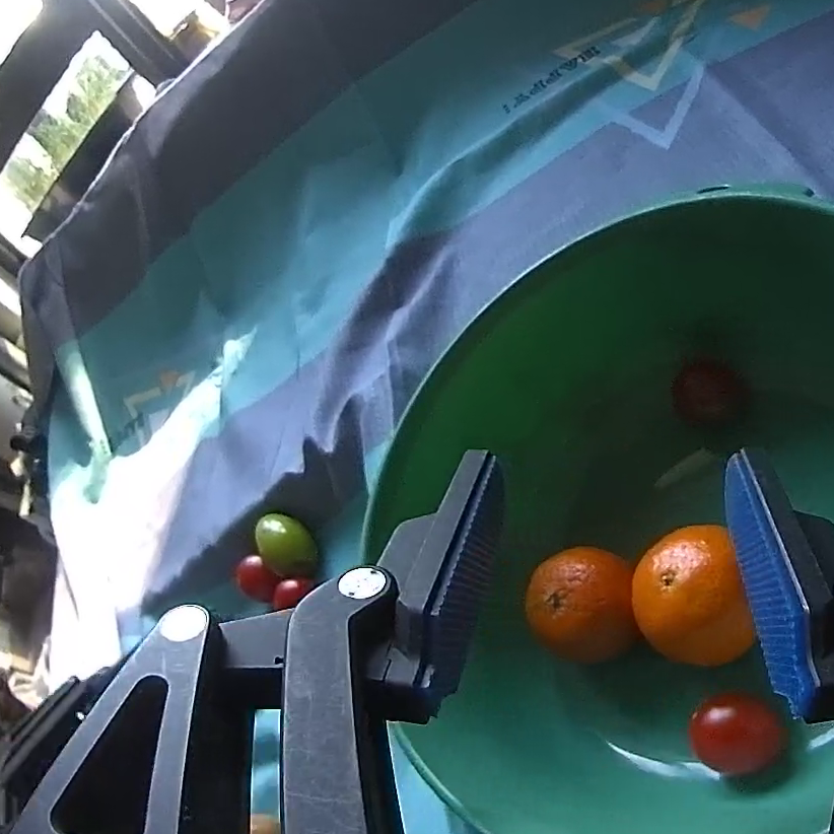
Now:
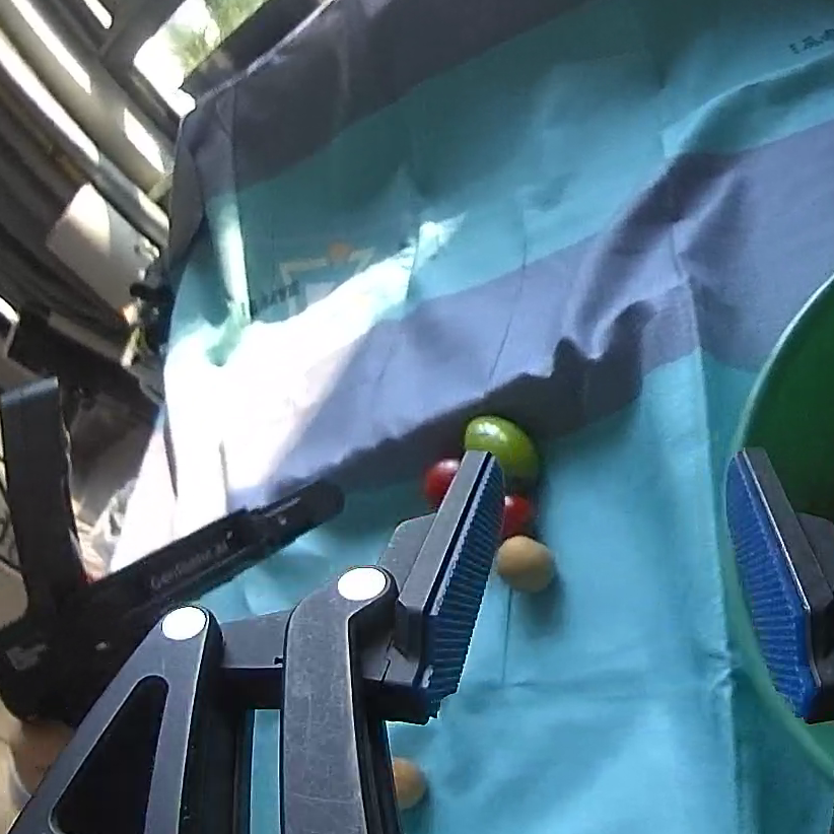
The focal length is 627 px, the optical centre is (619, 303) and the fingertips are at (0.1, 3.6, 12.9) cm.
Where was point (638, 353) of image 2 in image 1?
[360, 442]
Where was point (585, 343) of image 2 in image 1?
[322, 439]
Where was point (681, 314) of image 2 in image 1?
[382, 401]
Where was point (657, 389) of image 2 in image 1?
[370, 474]
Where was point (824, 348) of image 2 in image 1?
[458, 412]
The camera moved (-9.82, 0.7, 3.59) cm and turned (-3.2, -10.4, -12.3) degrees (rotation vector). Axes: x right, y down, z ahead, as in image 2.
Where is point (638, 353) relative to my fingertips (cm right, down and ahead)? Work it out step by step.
Same point in image 1: (360, 442)
Lens distortion: too large to triangulate
Depth by eye: about 29.0 cm
Right of the camera = (x - centre x) * depth / focal length = (638 - 619) * 29.0 / 627 = 0.9 cm
Down from the camera = (y - centre y) * depth / focal length = (353 - 303) * 29.0 / 627 = 2.3 cm
Offset = (right, down, depth) - fingertips = (0.9, 2.3, 29.0) - (0.1, 3.6, 12.9) = (0.8, -1.3, 16.1) cm
Would closing now pinch that exact spot? no
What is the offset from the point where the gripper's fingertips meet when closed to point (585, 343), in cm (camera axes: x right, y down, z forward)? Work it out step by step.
Same point in image 1: (322, 439)
Lens distortion: too large to triangulate
Depth by eye: about 30.5 cm
Right of the camera = (x - centre x) * depth / focal length = (585 - 619) * 30.5 / 627 = -1.7 cm
Down from the camera = (y - centre y) * depth / focal length = (343 - 303) * 30.5 / 627 = 1.9 cm
Offset = (right, down, depth) - fingertips = (-1.7, 1.9, 30.5) - (0.1, 3.6, 12.9) = (-1.8, -1.7, 17.6) cm
Would closing now pinch that exact spot? no
